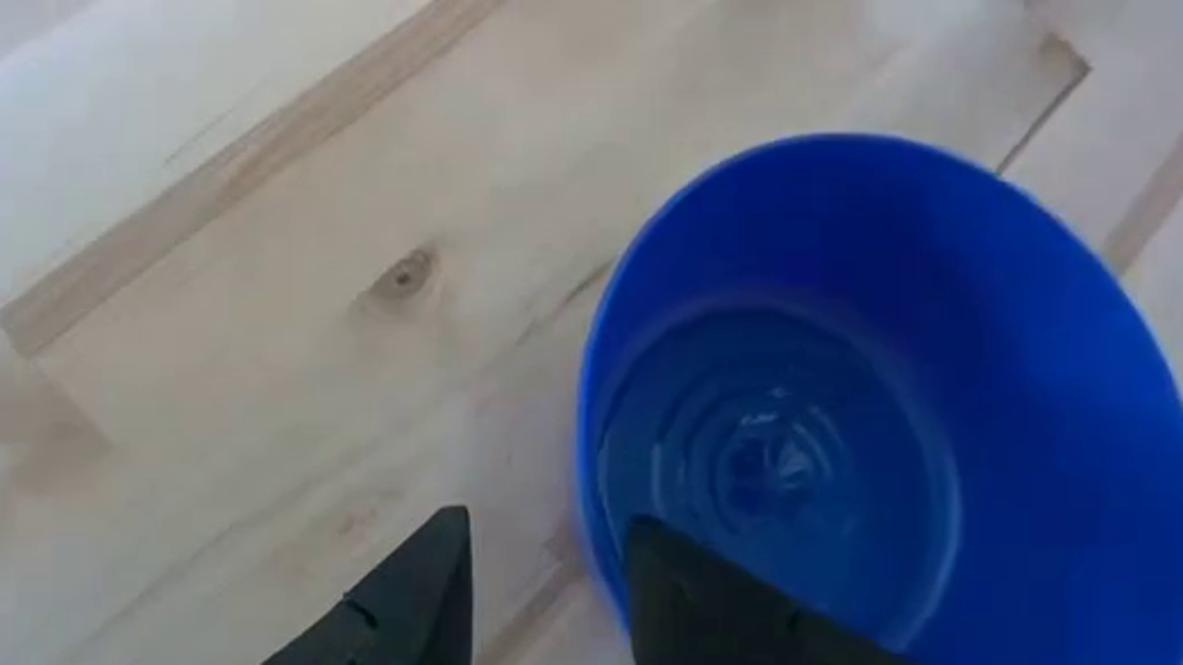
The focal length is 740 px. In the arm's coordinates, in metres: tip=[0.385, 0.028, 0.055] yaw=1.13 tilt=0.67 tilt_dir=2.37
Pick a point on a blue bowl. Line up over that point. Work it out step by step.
Blue bowl: pixel (879, 400)
Going straight down, the gripper lands at: (487, 565)
Gap right in the picture ≈ 0.091 m
Gap up in the picture ≈ 0.039 m
Picture right, in the arm's axes = (cos(yaw), sin(yaw)) = (cos(1.13), sin(1.13)) = (0.427, 0.904)
Picture up, in the arm's axes = (-sin(yaw), cos(yaw)) = (-0.904, 0.427)
Move = gap right × picture right + gap up × picture up = 0.091 × (0.427, 0.904) + 0.039 × (-0.904, 0.427) = (0.004, 0.099) m
Goal = tip + move = (0.385, 0.028) + (0.004, 0.099) = (0.389, 0.127) m
Length of the move = √(0.004² + 0.099²) = 0.099 m
Lined up to begin with (within 0.02 m)? 0.099 ≥ 0.02, so no
